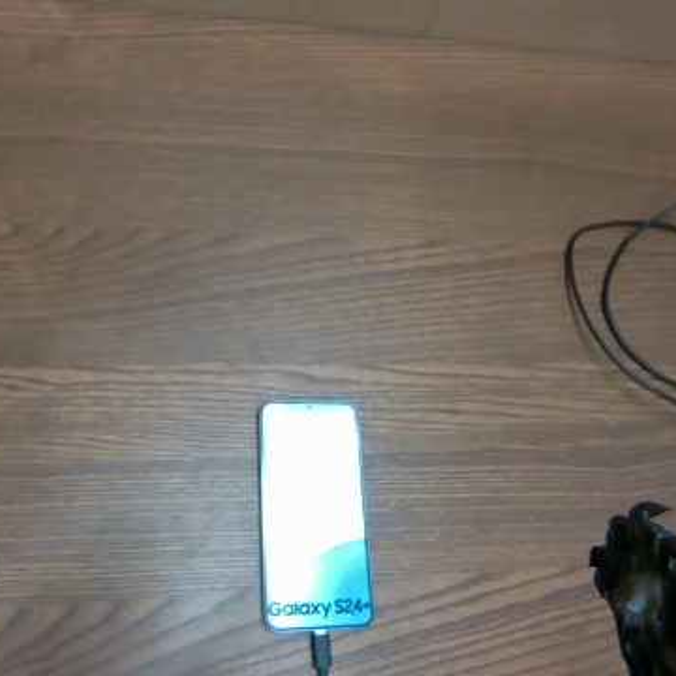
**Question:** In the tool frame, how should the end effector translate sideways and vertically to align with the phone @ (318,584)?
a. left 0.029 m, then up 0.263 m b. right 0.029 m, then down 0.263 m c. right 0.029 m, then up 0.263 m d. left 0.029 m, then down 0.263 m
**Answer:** b. right 0.029 m, then down 0.263 m

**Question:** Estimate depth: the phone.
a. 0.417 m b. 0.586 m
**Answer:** a. 0.417 m

